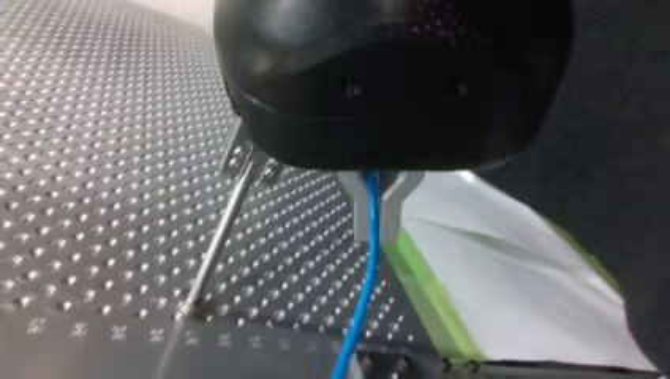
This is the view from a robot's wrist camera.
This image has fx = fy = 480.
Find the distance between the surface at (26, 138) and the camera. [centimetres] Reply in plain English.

Somewhere near 36.6 cm.

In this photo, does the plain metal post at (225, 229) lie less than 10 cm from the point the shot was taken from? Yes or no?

no

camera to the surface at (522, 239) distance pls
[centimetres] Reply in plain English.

Around 69.6 cm.

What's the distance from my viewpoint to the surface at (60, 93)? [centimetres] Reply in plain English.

Around 44.1 cm.

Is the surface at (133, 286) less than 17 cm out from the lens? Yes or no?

no

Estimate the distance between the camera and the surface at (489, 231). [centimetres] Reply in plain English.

Approximately 65.1 cm.

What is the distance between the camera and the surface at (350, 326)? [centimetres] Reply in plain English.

That's 35.7 cm.

